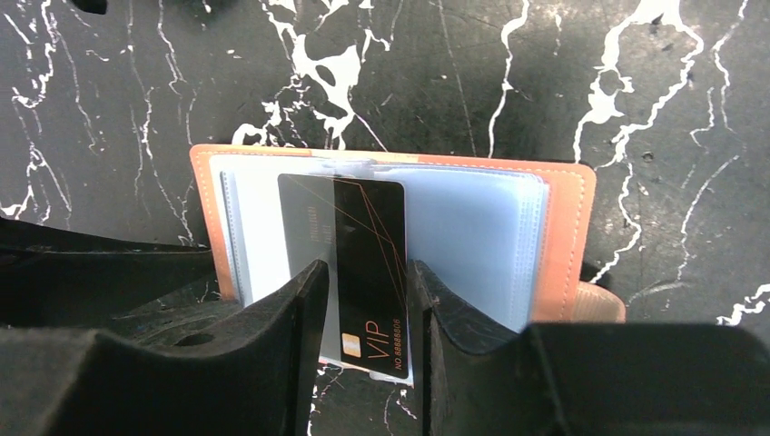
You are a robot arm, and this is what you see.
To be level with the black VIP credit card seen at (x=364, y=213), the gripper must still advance 1.5 centimetres.
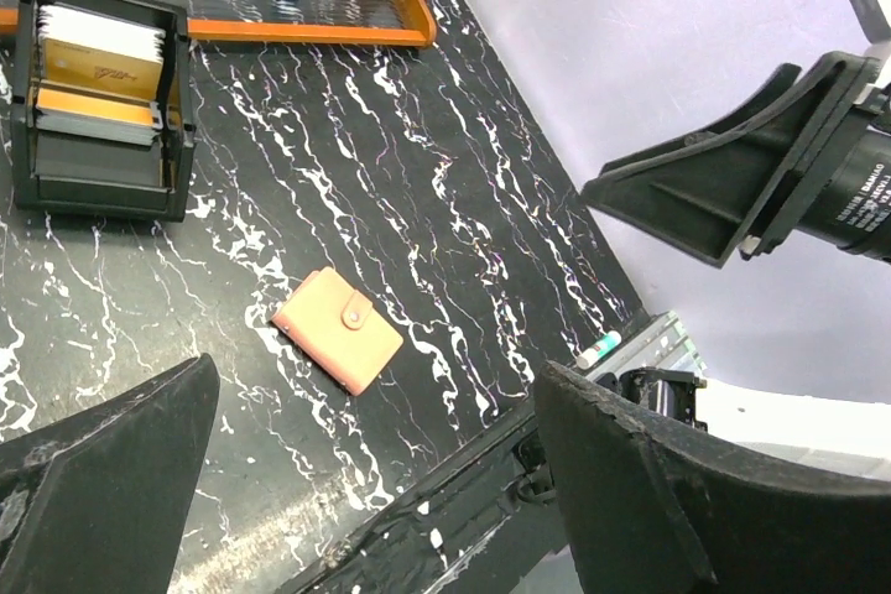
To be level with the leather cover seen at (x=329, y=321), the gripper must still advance 22.2 centimetres.
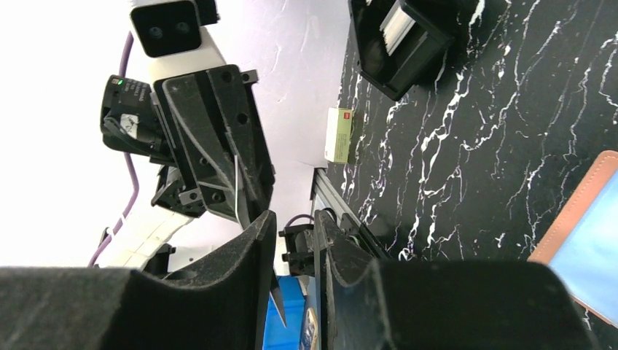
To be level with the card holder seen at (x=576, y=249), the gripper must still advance 1.5 centimetres.
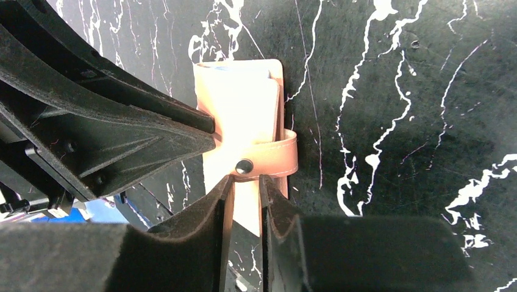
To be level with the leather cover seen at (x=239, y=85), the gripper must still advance 4.6 centimetres.
